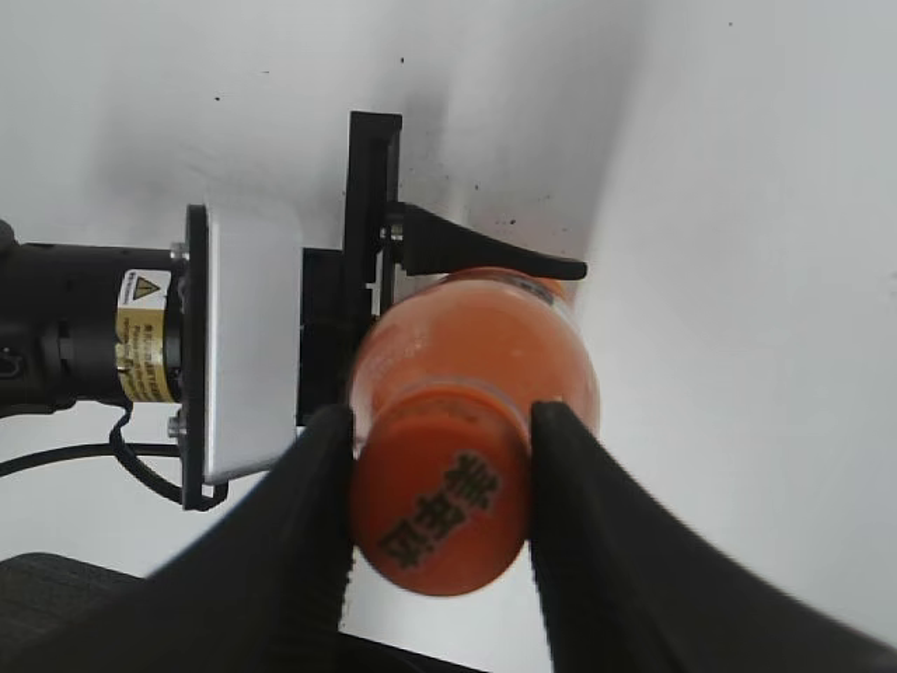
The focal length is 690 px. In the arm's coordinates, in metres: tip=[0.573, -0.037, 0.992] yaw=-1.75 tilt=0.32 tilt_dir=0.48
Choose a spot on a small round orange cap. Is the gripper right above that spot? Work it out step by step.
Small round orange cap: at (442, 509)
Spot straight below the gripper: (445, 454)
Error right in the picture ~ 0.002 m
Error up in the picture ~ -0.002 m
Picture right, in the arm's axes = (cos(yaw), sin(yaw)) = (cos(-1.75), sin(-1.75)) = (-0.178, -0.984)
Picture up, in the arm's axes = (-sin(yaw), cos(yaw)) = (0.984, -0.178)
Move = error right * picture right + error up * picture up = 0.002 * (-0.178, -0.984) + (-0.002) * (0.984, -0.178) = (-0.002, -0.002) m
New position = tip + move = (0.573, -0.037) + (-0.002, -0.002) = (0.571, -0.039) m
Length of the move = sqrt((-0.002)**2 + (-0.002)**2) = 0.003 m
Lined up (within 0.02 m)? 0.003 < 0.02, so yes
